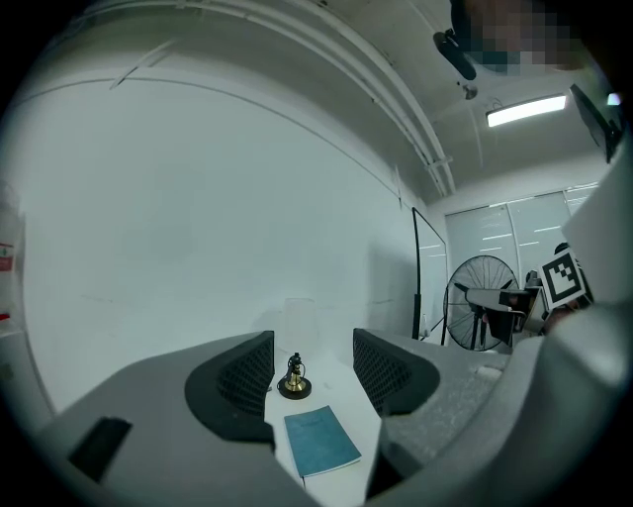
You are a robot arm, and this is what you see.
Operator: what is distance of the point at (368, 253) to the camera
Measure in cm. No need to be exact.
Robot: about 104 centimeters
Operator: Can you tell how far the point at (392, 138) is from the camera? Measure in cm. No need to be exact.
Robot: about 193 centimeters
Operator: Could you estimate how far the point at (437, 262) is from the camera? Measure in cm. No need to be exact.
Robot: about 121 centimeters
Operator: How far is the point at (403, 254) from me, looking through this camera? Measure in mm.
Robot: about 1415 millimeters
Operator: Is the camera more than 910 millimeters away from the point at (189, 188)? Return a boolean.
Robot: false
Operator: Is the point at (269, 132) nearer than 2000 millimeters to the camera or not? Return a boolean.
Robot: true
